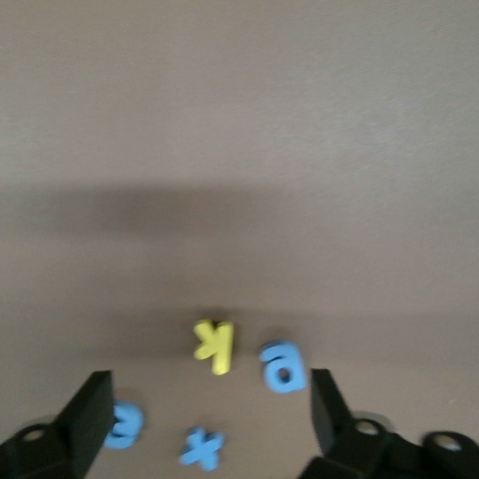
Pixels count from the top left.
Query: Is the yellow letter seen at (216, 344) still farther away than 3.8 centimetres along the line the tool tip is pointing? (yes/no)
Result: Yes
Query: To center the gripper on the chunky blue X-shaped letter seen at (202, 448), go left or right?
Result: Left
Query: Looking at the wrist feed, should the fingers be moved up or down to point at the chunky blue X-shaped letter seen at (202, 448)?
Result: Down
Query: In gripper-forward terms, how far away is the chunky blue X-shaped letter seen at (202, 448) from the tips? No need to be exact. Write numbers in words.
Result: Eight centimetres
